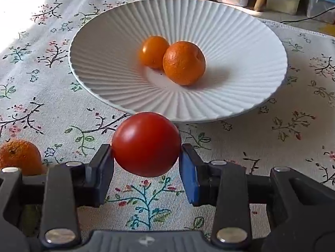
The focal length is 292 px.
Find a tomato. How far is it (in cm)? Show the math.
Location: (147, 144)
Opposite edges: (132, 173), (161, 115)
Size in the image = sqrt((161 - 132)^2 + (173 - 115)^2) = 65 px
True size: about 3.0 cm
Depth = focal length * true size / size in the image = 292 * 3.0 / 65 = 13.5 cm
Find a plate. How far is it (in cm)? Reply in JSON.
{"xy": [226, 107], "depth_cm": 21.2}
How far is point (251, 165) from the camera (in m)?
0.21
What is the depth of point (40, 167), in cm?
20.1
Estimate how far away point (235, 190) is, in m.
0.08
